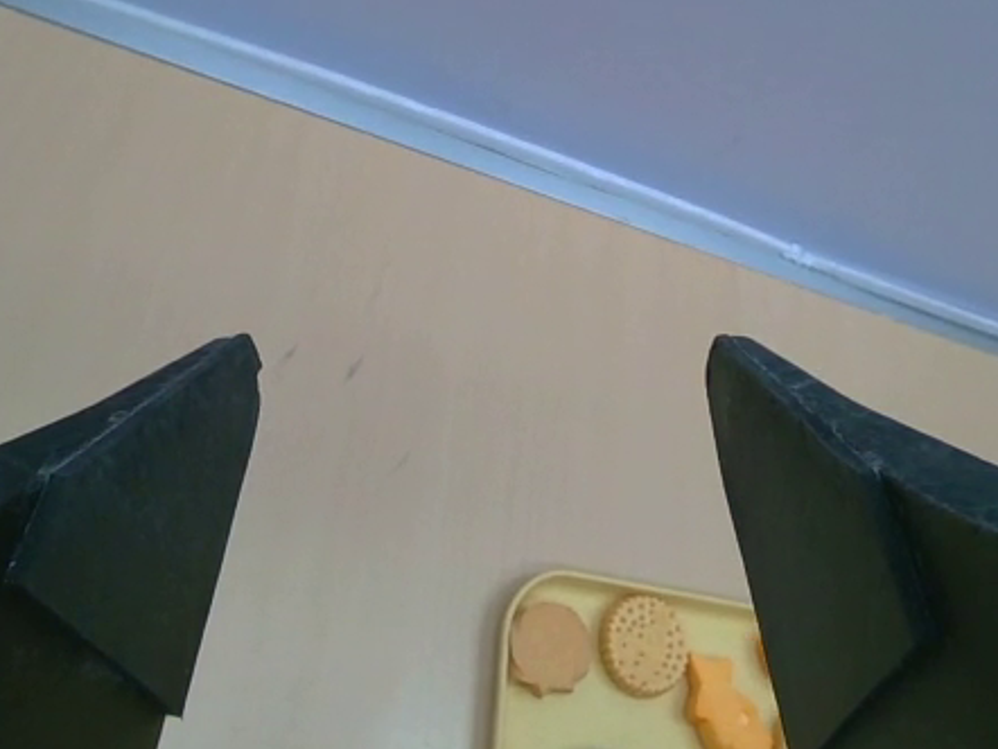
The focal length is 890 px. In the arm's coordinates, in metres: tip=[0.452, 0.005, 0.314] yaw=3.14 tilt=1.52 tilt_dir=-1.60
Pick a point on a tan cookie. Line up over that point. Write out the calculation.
Tan cookie: at (642, 639)
Where the gripper would land: (215, 674)
Error right in the image ≈ 0.203 m
Error up in the image ≈ 0.028 m
Image right, in the arm's axes = (cos(yaw), sin(yaw)) = (cos(3.14), sin(3.14)) = (-1.000, 0.002)
Image up, in the arm's axes = (-sin(yaw), cos(yaw)) = (-0.002, -1.000)
Move = error right * image right + error up * image up = 0.203 * (-1.000, 0.002) + 0.028 * (-0.002, -1.000) = (-0.203, -0.028) m
New position = tip + move = (0.452, 0.005) + (-0.203, -0.028) = (0.249, -0.023) m
Length of the move = sqrt((-0.203)^2 + (-0.028)^2) = 0.205 m
Lined up to begin with (within 0.02 m)? 0.205 >= 0.02, so no
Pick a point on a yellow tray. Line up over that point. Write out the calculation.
Yellow tray: at (543, 734)
Where the gripper would land: (215, 674)
Error right in the image ≈ 0.152 m
Error up in the image ≈ -0.016 m
Image right, in the arm's axes = (cos(yaw), sin(yaw)) = (cos(3.14), sin(3.14)) = (-1.000, 0.002)
Image up, in the arm's axes = (-sin(yaw), cos(yaw)) = (-0.002, -1.000)
Move = error right * image right + error up * image up = 0.152 * (-1.000, 0.002) + (-0.016) * (-0.002, -1.000) = (-0.152, 0.016) m
New position = tip + move = (0.452, 0.005) + (-0.152, 0.016) = (0.300, 0.021) m
Length of the move = sqrt((-0.152)^2 + 0.016^2) = 0.153 m
Lined up to begin with (within 0.02 m)? 0.153 >= 0.02, so no
